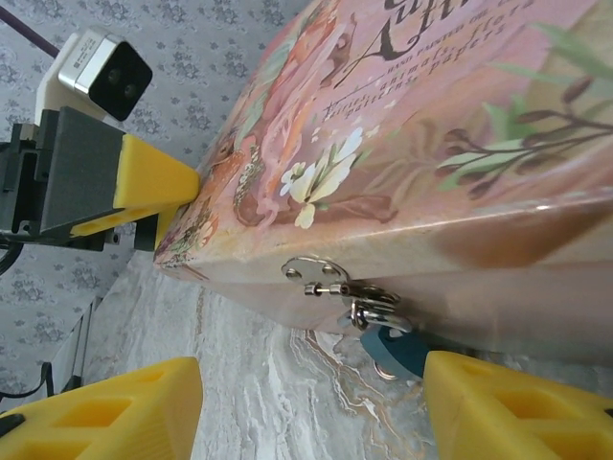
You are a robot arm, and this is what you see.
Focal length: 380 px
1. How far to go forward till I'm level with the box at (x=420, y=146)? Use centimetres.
0.9 cm.
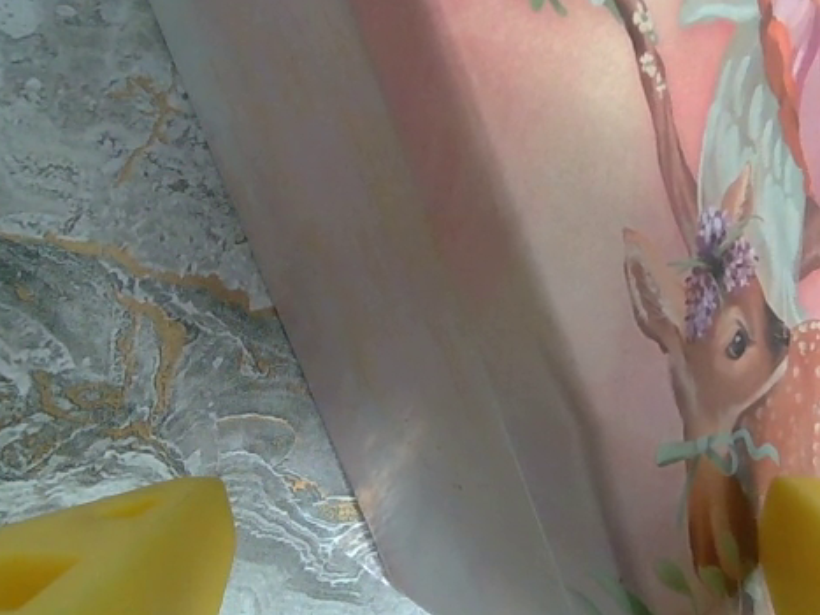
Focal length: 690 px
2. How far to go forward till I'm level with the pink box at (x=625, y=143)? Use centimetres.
1.0 cm.
